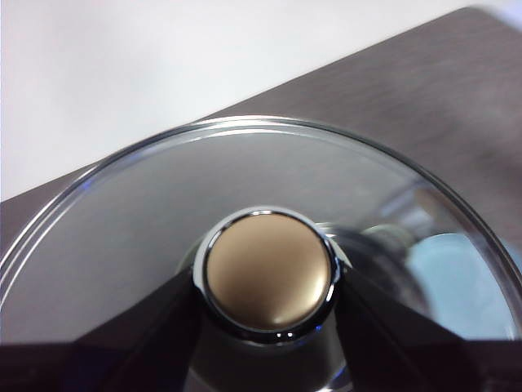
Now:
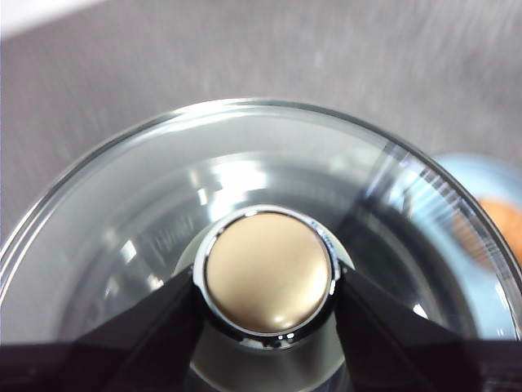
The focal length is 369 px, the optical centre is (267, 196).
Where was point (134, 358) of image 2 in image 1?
on the gripper
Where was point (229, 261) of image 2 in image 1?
moved
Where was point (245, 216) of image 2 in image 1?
moved
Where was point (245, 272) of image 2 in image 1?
moved
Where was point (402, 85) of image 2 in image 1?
hidden
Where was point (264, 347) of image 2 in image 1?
moved
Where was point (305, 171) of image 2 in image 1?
[350, 234]
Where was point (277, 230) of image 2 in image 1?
moved
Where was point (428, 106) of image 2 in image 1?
hidden
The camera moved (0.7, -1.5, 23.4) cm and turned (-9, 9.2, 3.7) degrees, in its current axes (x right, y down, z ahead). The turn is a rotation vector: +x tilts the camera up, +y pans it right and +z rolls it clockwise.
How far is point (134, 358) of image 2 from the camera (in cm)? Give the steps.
Same point in image 1: it moves with the camera, so can't triangulate
Estimated depth: about 7.5 cm
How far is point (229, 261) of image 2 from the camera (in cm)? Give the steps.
Same point in image 1: it moved, so can't triangulate
Estimated depth: about 10.2 cm
